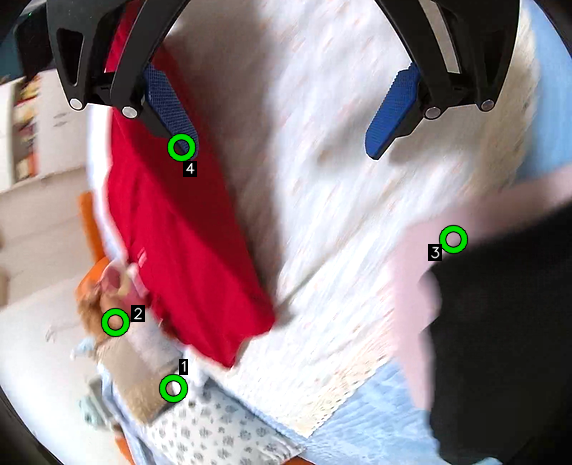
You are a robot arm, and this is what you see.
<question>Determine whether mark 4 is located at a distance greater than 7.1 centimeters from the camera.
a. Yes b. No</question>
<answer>a</answer>
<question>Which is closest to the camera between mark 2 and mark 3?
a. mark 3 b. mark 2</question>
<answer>a</answer>
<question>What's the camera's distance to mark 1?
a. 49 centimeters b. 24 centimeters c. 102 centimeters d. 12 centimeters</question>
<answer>a</answer>
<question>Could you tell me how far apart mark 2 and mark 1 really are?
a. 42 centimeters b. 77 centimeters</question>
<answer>a</answer>
